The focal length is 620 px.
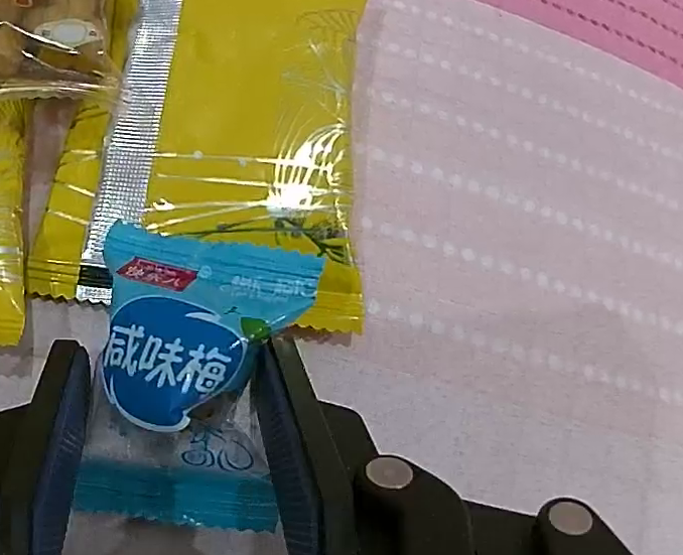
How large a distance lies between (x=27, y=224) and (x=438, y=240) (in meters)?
0.097

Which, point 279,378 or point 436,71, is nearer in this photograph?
point 279,378

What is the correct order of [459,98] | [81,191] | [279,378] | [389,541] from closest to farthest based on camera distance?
[389,541] → [279,378] → [81,191] → [459,98]

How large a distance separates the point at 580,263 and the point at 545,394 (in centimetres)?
3.8

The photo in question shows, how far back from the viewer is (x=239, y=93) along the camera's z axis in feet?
0.438

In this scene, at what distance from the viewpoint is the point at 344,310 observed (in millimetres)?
135

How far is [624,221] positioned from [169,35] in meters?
0.136

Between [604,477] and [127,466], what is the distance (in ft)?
0.364

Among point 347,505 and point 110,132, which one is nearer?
point 347,505

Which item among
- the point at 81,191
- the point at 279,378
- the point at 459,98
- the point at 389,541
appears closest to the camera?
the point at 389,541

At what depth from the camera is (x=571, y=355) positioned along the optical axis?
14.9cm

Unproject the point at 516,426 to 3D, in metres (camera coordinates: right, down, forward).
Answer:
(0.042, 0.035, 0.139)

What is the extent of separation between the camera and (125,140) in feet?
0.419

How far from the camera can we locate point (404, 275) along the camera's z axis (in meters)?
0.147

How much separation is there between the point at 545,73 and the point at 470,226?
0.068 m

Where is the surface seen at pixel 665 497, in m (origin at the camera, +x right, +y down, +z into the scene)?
(0.089, 0.058, 0.141)

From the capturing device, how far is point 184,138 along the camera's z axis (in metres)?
0.129

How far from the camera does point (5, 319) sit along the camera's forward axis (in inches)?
4.18

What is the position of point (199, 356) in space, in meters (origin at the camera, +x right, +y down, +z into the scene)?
(-0.023, 0.013, 0.102)

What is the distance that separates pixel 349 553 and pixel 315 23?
0.388 feet

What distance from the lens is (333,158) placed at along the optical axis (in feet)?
0.444

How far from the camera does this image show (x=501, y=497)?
13.2 centimetres

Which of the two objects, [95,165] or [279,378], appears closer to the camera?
[279,378]
